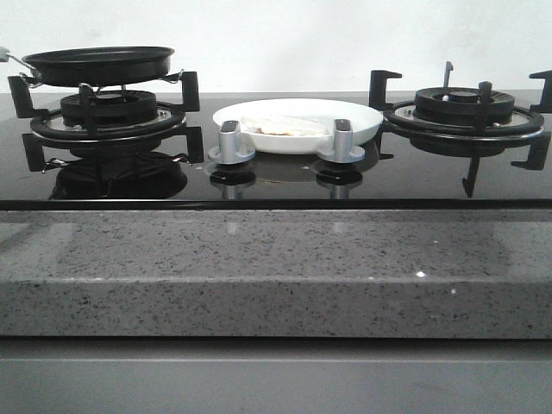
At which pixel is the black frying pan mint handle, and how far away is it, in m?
(112, 65), 0.434 m
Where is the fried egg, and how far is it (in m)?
(262, 124), 0.391 m
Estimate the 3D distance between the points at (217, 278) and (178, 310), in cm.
3.1
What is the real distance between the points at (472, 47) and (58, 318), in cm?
77.9
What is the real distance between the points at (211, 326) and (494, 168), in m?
0.77
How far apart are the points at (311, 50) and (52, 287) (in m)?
0.64
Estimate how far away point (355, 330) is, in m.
0.24
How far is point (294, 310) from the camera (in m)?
0.24
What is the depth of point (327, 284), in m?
0.23
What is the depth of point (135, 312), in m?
0.24
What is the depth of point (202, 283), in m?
0.23
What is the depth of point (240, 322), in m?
0.24
